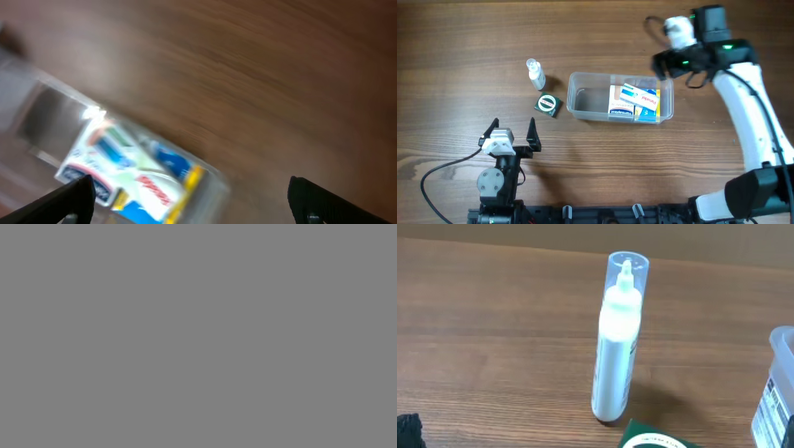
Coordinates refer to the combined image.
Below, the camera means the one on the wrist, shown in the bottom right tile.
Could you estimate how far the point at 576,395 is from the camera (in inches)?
13.79

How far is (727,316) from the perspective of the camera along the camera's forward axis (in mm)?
489

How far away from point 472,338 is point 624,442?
0.694 feet

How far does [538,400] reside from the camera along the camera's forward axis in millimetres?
342

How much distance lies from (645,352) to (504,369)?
15.0cm

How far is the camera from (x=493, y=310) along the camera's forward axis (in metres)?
0.45

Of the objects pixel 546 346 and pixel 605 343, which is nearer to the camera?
pixel 605 343

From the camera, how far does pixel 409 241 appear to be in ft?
1.95

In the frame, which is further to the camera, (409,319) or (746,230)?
(746,230)

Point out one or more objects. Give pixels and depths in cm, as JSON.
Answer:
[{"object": "spray bottle", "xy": [620, 342], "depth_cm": 27.2}]

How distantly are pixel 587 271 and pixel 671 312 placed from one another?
0.15 m

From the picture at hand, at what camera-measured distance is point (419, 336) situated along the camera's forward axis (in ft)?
1.32

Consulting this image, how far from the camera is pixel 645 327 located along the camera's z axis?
0.45m

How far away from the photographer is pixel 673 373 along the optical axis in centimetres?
38.8

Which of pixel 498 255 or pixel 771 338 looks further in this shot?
pixel 498 255

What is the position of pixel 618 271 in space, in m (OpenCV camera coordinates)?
(0.017, -0.047, 0.271)

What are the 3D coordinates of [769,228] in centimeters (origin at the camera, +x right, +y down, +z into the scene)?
(28.7, -17.8, 59.5)

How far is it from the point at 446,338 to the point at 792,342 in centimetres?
33.2
